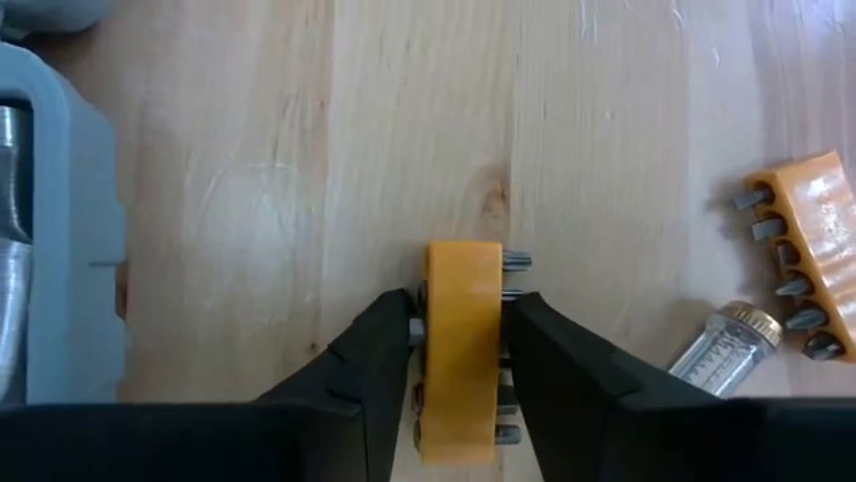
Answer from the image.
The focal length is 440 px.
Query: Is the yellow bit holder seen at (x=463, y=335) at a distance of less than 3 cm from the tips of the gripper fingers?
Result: Yes.
